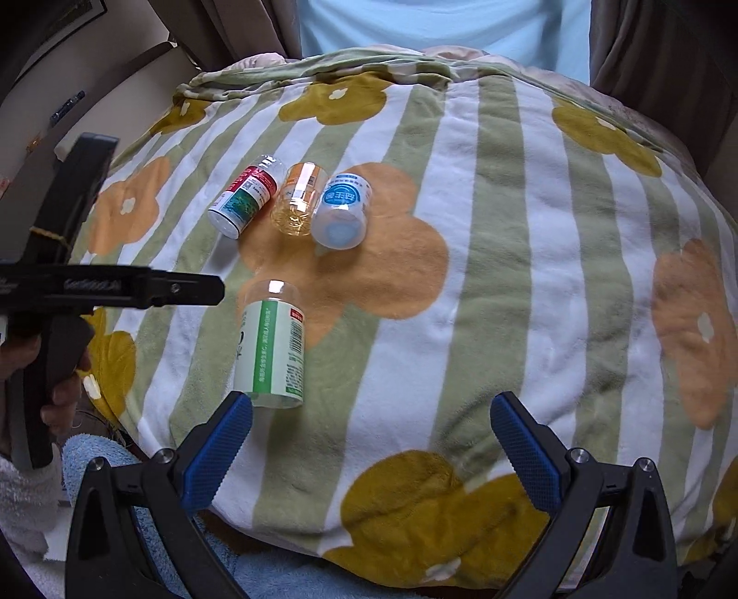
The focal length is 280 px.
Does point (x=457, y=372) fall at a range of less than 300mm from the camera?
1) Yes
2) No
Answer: 1
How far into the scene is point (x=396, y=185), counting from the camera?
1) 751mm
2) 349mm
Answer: 2
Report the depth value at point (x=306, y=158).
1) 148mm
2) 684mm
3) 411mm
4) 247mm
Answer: 3
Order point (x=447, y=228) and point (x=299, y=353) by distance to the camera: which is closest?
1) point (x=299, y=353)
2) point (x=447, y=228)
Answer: 1
